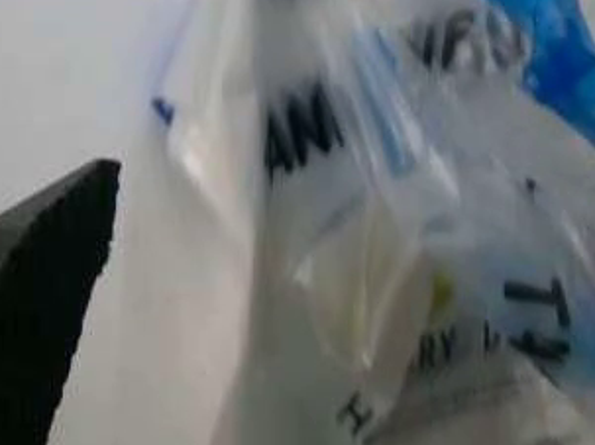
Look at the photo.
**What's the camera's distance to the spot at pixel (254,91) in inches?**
12.3 in

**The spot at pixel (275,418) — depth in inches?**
14.6 in

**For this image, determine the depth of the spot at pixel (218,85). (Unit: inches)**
12.0 in

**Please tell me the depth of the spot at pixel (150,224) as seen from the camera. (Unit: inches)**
14.2 in

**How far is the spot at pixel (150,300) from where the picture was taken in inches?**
14.3 in

